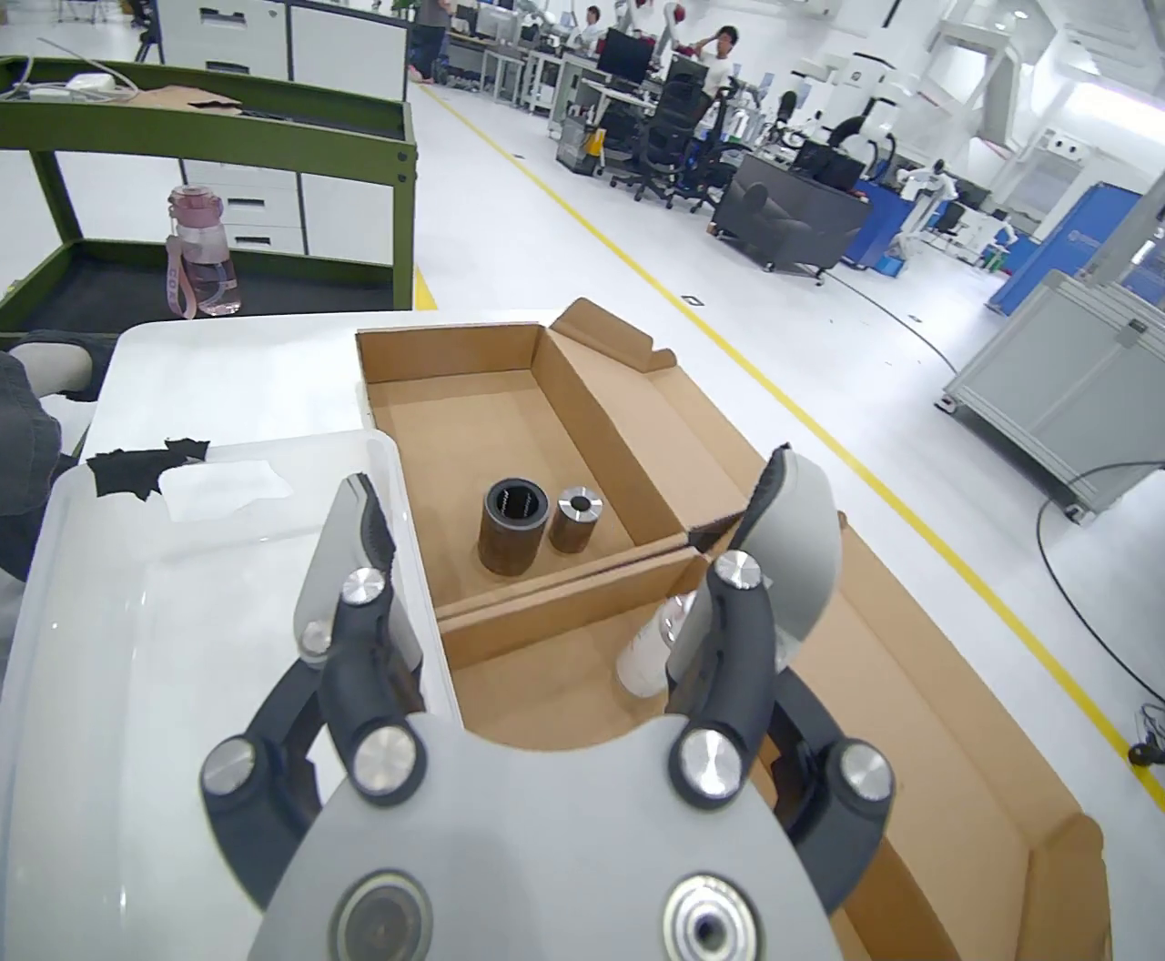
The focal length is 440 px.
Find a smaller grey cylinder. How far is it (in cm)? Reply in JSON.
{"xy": [580, 519], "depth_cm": 36.7}
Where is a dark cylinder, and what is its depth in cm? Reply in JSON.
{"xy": [514, 526], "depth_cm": 32.3}
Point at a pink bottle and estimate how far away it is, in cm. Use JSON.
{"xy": [202, 253], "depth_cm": 72.8}
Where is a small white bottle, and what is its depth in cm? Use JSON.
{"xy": [642, 661], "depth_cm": 29.4}
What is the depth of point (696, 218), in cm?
402.7
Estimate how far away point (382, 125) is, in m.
0.782
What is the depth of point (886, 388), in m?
2.468
